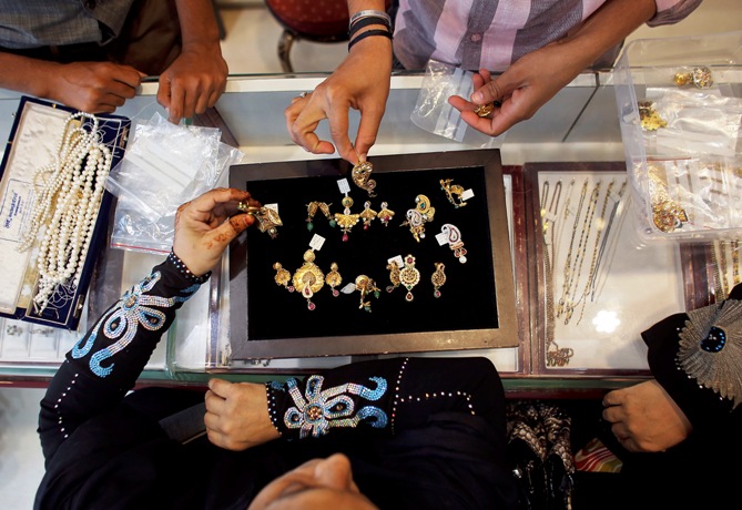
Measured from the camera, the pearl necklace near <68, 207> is 0.839 m away.
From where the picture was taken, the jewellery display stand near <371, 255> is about 0.801 m away.
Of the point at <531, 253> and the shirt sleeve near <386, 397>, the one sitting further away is the point at <531, 253>.
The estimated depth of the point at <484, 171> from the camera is 0.773 m.
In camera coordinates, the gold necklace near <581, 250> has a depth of 0.855 m.
